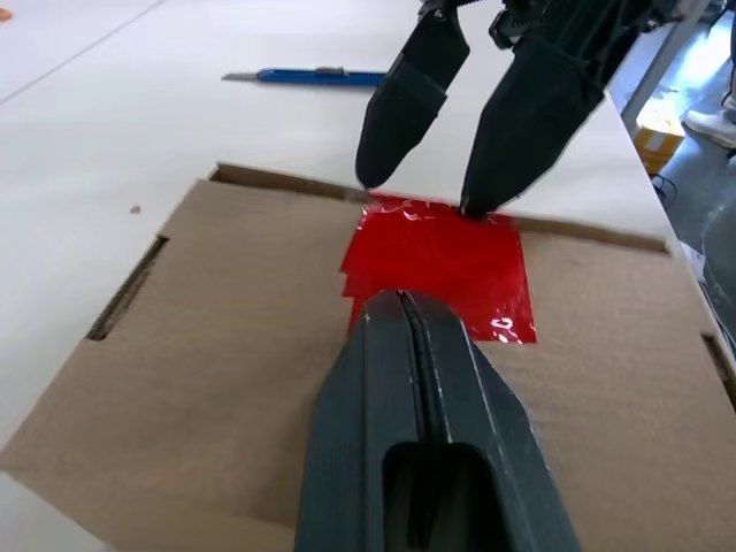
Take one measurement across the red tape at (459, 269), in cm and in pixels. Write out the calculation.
Real size ≈ 4.9 cm
Endpoints: (343, 257), (525, 277)
Apparent size = √((525 - 343)² + (277 - 257)²) = 183 px
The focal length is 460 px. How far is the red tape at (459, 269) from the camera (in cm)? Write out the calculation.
Depth = focal length · real size / apparent size = 460 · 4.9 / 183 = 12.3 cm
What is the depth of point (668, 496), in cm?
8.2
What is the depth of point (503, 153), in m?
0.12
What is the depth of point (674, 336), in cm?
10.8
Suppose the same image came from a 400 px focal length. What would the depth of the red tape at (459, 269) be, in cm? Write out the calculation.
Depth = focal length · real size / apparent size = 400 · 4.9 / 183 = 10.7 cm
